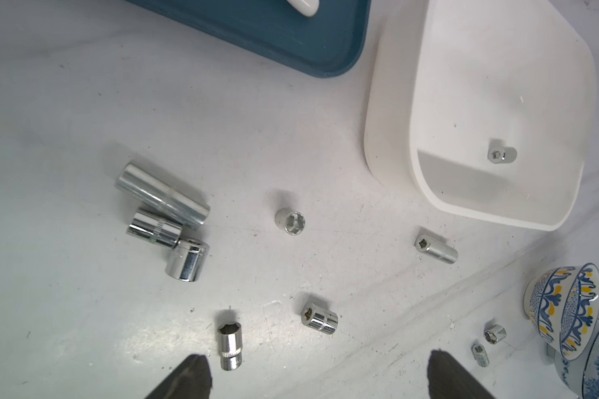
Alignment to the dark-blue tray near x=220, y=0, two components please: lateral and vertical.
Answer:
left by 0.051 meters; up by 0.118 meters
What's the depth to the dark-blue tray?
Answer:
0.161 meters
